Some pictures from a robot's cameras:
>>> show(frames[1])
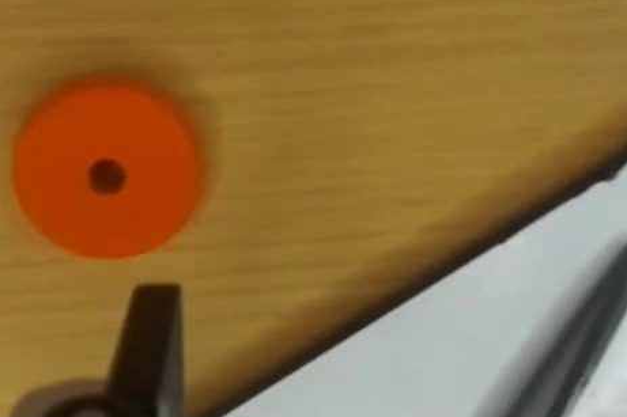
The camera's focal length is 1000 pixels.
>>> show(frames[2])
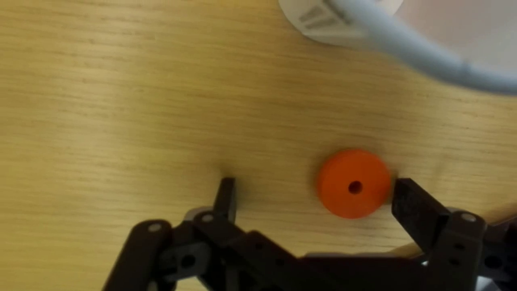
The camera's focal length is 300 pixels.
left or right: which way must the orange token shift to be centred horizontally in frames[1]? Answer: right
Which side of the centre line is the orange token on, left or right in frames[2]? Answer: right
